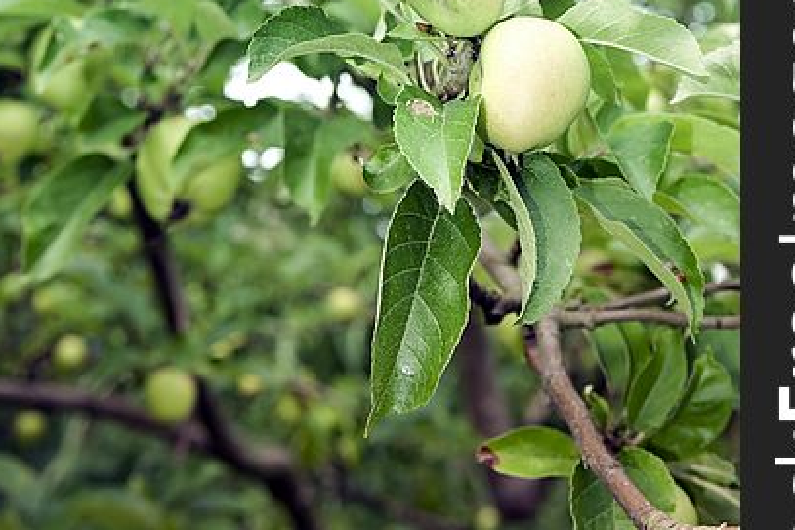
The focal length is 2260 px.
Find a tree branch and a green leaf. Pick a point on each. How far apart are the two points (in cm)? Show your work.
Tree branch: at (612, 466), depth ~ 86.7 cm
Green leaf: at (420, 300), depth ~ 84.3 cm
Difference in the image plane ~ 9.9 cm
Depth difference = 86.7 - 84.3 = 2.4 cm
Distance = sqrt(difference in the image plane**2 + depth difference**2) = sqrt(9.9**2 + 2.4**2) = 10.2 cm
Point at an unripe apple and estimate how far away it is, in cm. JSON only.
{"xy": [530, 83], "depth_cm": 80.9}
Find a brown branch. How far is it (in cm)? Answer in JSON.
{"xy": [252, 456], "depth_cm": 200.6}
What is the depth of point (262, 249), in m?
2.612
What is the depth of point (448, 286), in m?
0.843
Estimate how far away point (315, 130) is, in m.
1.113
